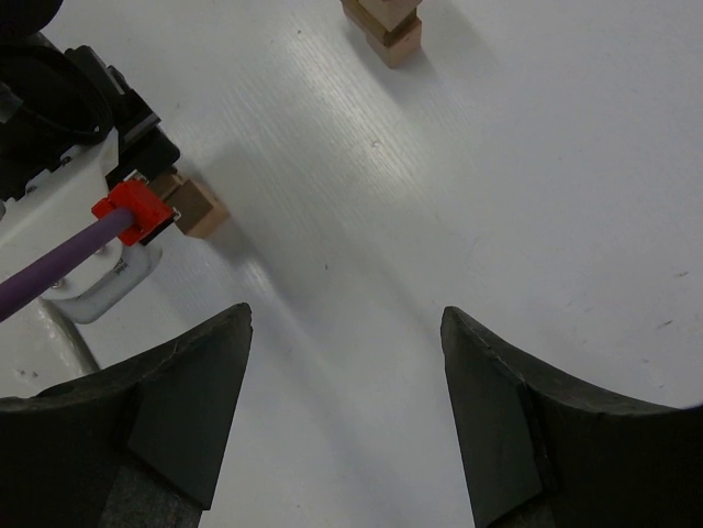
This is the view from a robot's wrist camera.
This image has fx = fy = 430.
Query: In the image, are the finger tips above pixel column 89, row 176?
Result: No.
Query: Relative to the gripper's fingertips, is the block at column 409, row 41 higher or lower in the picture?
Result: Higher.
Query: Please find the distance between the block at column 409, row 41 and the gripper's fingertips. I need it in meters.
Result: 0.235 m.
